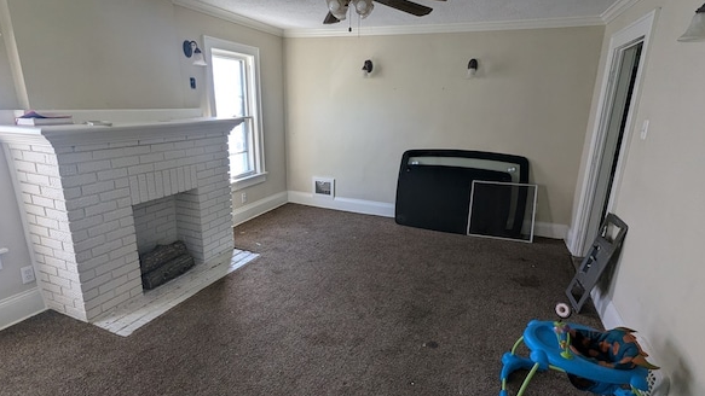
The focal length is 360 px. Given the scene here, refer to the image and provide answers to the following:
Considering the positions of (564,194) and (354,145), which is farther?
(354,145)

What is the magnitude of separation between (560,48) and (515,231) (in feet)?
6.17

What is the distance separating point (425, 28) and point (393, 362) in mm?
3433

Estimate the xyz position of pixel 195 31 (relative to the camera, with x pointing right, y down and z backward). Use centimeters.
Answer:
(-143, -151, -328)

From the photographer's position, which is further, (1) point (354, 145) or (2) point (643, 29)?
(1) point (354, 145)

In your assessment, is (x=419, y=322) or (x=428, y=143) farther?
(x=428, y=143)

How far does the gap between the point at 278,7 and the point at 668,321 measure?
11.7ft

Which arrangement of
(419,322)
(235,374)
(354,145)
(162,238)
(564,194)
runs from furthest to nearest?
(354,145)
(564,194)
(162,238)
(419,322)
(235,374)

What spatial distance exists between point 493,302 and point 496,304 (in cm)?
3

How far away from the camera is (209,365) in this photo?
78.1 inches

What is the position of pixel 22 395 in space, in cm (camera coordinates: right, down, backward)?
(-163, 98, -173)

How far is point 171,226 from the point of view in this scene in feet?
10.4

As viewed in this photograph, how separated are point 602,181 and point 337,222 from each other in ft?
8.89

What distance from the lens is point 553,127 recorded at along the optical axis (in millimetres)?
3832

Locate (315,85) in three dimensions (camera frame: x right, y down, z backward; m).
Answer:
(-0.48, -1.44, -4.65)

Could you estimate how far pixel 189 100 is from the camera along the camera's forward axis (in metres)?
3.28

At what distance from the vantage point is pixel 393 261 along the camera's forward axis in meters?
3.37

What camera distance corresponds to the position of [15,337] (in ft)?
7.00

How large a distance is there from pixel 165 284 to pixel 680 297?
3202 mm

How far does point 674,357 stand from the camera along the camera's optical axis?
66.5 inches

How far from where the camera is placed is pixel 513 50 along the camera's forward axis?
3795 mm

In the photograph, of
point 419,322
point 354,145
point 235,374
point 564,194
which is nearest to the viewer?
point 235,374

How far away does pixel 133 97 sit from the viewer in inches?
108
